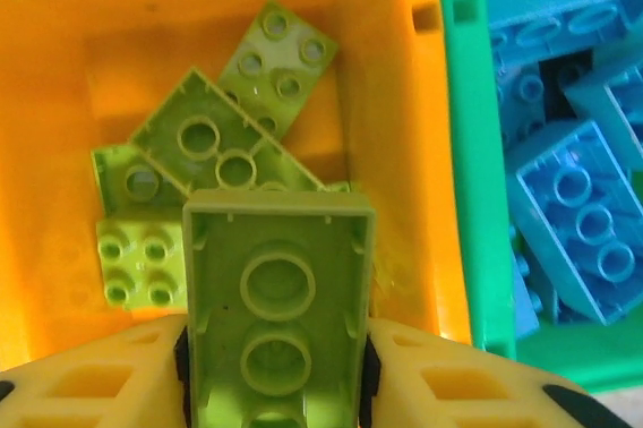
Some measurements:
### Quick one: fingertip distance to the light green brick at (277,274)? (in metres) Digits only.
0.021

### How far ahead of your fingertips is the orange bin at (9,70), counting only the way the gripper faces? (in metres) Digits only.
0.045

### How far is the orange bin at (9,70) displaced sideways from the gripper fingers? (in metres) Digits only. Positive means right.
-0.069

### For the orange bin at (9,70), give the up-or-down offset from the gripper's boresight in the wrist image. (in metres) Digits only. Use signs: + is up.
0.046

